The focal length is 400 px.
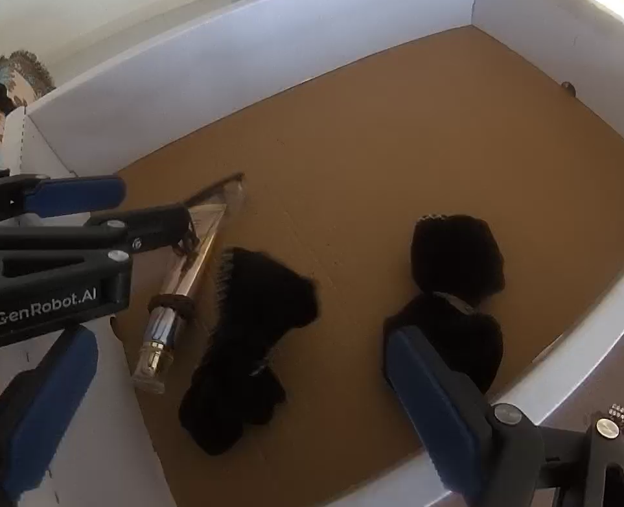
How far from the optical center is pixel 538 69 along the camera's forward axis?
30.9 centimetres

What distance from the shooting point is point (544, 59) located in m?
0.304

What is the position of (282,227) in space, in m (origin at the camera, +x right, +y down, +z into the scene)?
(-0.018, -0.016, 0.244)

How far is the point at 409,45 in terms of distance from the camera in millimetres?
334

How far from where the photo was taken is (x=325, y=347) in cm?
20.6

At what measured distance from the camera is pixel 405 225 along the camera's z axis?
0.237 meters

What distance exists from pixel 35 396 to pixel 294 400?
142mm

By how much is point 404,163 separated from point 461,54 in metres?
0.160

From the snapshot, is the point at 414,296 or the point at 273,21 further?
the point at 273,21

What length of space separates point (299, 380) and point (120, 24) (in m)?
2.259

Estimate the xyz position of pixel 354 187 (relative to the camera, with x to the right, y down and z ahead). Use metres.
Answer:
(0.028, -0.042, 0.255)

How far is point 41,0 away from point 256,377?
221.2cm

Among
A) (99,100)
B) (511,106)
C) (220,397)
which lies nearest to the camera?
(220,397)

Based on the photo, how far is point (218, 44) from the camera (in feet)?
0.818

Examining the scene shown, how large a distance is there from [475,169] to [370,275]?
4.33 inches

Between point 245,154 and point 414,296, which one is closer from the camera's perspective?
point 414,296

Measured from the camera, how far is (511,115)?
27.9cm

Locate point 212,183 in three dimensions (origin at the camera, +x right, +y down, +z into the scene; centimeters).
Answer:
(-6.8, -4.8, 26.5)

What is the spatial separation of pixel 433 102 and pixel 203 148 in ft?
0.608

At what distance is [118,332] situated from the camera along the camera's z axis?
0.221 meters

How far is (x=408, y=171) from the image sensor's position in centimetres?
25.9

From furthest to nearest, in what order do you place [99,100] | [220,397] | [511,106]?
[511,106] > [99,100] > [220,397]

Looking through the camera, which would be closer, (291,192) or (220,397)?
(220,397)
